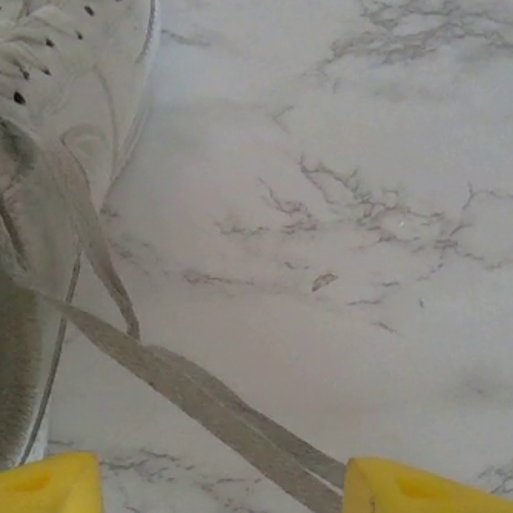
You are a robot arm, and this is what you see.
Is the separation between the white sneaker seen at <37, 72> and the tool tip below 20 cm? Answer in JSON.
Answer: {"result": true}
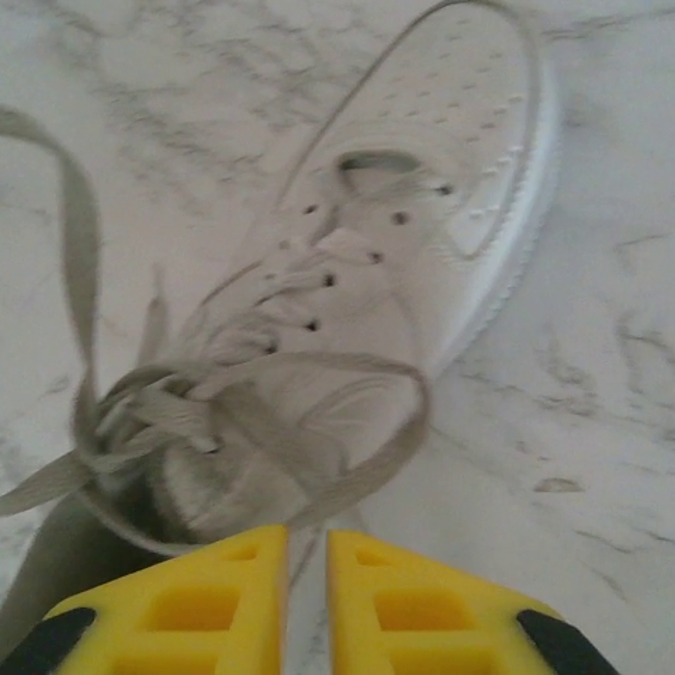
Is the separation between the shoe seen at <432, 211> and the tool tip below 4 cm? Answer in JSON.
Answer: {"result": false}
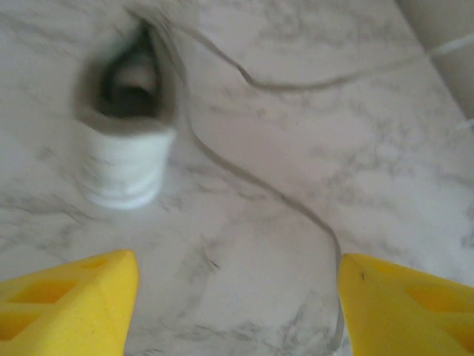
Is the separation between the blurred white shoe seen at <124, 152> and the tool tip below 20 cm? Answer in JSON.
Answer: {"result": true}
